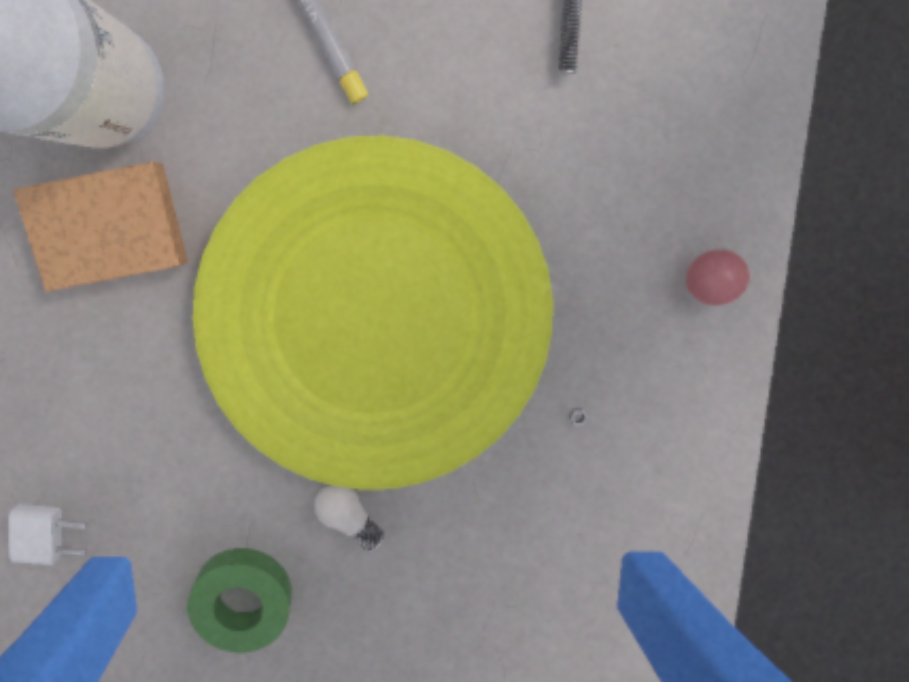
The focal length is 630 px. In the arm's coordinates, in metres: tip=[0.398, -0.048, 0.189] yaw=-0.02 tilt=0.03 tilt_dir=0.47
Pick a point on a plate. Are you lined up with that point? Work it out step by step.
Plate: pixel (372, 313)
Going straight down, the gripper lands at: (361, 310)
Error right in the picture ≈ 0.006 m
Error up in the picture ≈ -0.002 m
Picture right, in the arm's axes = (cos(yaw), sin(yaw)) = (cos(-0.02), sin(-0.02)) = (1.000, -0.020)
Picture up, in the arm's axes = (-sin(yaw), cos(yaw)) = (0.020, 1.000)
Move = error right × picture right + error up × picture up = 0.006 × (1.000, -0.020) + (-0.002) × (0.020, 1.000) = (0.006, -0.002) m
Goal = tip + move = (0.398, -0.048) + (0.006, -0.002) = (0.404, -0.050) m
Distance to move = √(0.006² + (-0.002)²) = 0.006 m
Lined up (within 0.02 m)? 0.006 < 0.02, so yes
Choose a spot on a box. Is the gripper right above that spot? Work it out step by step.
Box: pixel (103, 226)
Going straight down, the gripper lands at: (361, 310)
Error right in the picture ≈ -0.138 m
Error up in the picture ≈ 0.051 m
Picture right, in the arm's axes = (cos(yaw), sin(yaw)) = (cos(-0.02), sin(-0.02)) = (1.000, -0.020)
Picture up, in the arm's axes = (-sin(yaw), cos(yaw)) = (0.020, 1.000)
Move = error right × picture right + error up × picture up = -0.138 × (1.000, -0.020) + 0.051 × (0.020, 1.000) = (-0.137, 0.054) m
Goal = tip + move = (0.398, -0.048) + (-0.137, 0.054) = (0.261, 0.006) m
Distance to move = √((-0.137)² + 0.054²) = 0.147 m
Lined up (within 0.02 m)? 0.147 ≥ 0.02, so no
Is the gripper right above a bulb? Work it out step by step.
Bulb: pixel (347, 517)
Going straight down, the gripper lands at: (361, 310)
Error right in the picture ≈ -0.011 m
Error up in the picture ≈ -0.121 m
Picture right, in the arm's axes = (cos(yaw), sin(yaw)) = (cos(-0.02), sin(-0.02)) = (1.000, -0.020)
Picture up, in the arm's axes = (-sin(yaw), cos(yaw)) = (0.020, 1.000)
Move = error right × picture right + error up × picture up = -0.011 × (1.000, -0.020) + (-0.121) × (0.020, 1.000) = (-0.013, -0.121) m
Goal = tip + move = (0.398, -0.048) + (-0.013, -0.121) = (0.385, -0.169) m
Distance to move = √((-0.013)² + (-0.121)²) = 0.122 m
Lined up (within 0.02 m)? 0.122 ≥ 0.02, so no
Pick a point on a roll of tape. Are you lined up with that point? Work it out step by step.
Roll of tape: pixel (230, 621)
Going straight down, the gripper lands at: (361, 310)
Error right in the picture ≈ -0.089 m
Error up in the picture ≈ -0.202 m
Picture right, in the arm's axes = (cos(yaw), sin(yaw)) = (cos(-0.02), sin(-0.02)) = (1.000, -0.020)
Picture up, in the arm's axes = (-sin(yaw), cos(yaw)) = (0.020, 1.000)
Move = error right × picture right + error up × picture up = -0.089 × (1.000, -0.020) + (-0.202) × (0.020, 1.000) = (-0.093, -0.200) m
Goal = tip + move = (0.398, -0.048) + (-0.093, -0.200) = (0.305, -0.248) m
Distance to move = √((-0.093)² + (-0.200)²) = 0.221 m
Lined up (within 0.02 m)? 0.221 ≥ 0.02, so no
